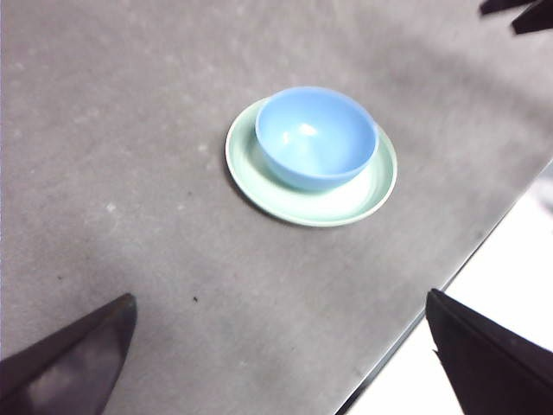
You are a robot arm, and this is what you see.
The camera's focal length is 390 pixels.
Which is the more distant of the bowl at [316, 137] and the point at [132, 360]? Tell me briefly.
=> The bowl at [316, 137], by depth.
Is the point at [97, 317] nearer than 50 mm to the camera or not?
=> no
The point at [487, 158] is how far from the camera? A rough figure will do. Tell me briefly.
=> Its depth is about 523 mm.
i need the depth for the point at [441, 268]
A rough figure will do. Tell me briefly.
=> Roughly 416 mm.
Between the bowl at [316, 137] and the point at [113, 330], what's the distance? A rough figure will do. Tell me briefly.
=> I get 409 mm.
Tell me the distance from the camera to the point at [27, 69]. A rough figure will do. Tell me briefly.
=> 510 mm.
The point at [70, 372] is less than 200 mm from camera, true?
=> yes
